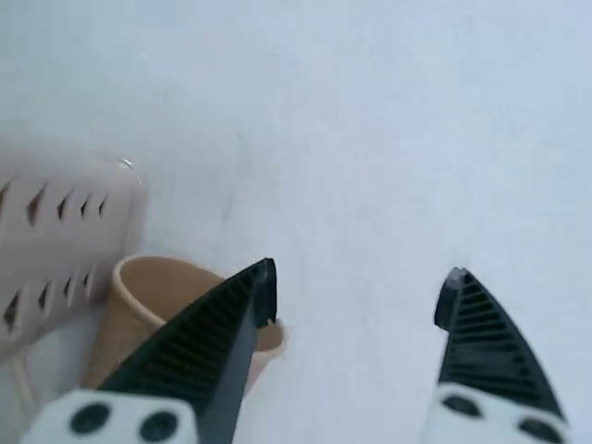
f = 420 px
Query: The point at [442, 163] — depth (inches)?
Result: 8.7 in from the camera.
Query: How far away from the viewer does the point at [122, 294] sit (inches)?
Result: Around 5.8 in.
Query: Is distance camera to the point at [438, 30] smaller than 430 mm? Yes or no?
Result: Yes.
